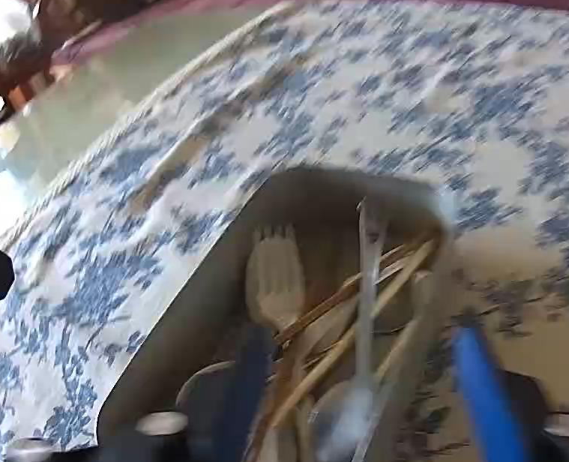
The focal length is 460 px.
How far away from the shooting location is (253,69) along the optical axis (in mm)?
567

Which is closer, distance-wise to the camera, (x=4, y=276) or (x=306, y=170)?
(x=4, y=276)

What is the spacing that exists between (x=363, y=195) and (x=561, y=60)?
33.8 centimetres

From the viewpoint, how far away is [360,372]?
21.5 cm

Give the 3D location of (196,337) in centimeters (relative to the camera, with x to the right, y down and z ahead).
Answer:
(-5.0, 5.9, 25.1)

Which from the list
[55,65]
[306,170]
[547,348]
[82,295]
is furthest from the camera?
[55,65]

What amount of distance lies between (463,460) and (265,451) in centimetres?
9.4

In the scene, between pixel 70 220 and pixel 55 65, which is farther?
pixel 55 65

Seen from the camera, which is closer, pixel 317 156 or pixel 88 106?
pixel 317 156

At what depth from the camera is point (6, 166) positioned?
0.58m

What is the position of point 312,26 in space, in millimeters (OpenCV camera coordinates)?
(33, -302, 639)

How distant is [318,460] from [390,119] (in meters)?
0.30

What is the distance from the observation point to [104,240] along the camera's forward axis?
385mm

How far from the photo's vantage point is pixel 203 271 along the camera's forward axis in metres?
0.25

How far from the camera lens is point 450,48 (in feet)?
1.61

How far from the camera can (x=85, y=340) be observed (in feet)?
0.99

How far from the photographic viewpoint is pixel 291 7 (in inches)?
28.79

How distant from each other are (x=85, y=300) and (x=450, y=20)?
1.818ft

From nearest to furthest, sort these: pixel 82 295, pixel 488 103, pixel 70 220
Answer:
pixel 82 295 < pixel 488 103 < pixel 70 220

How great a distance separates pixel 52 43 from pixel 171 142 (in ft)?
4.80

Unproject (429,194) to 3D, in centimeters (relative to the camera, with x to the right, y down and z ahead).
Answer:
(8.2, -2.1, 25.2)

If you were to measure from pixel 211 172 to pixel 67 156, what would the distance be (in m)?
0.24

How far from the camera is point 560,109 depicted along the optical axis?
0.36m
